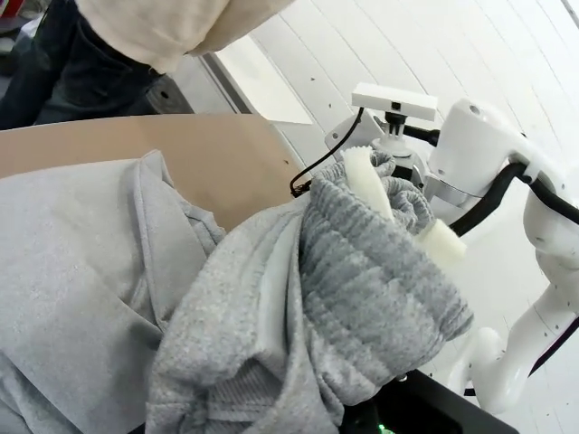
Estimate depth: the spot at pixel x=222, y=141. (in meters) Around 0.515 meters
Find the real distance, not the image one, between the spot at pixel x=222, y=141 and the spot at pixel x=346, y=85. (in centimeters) Around 131.6 centimeters
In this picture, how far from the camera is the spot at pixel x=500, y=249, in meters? Around 1.628 meters
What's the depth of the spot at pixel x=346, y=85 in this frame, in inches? Around 63.5 inches
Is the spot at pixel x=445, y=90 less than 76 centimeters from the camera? No
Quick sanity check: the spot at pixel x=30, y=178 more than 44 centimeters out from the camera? No
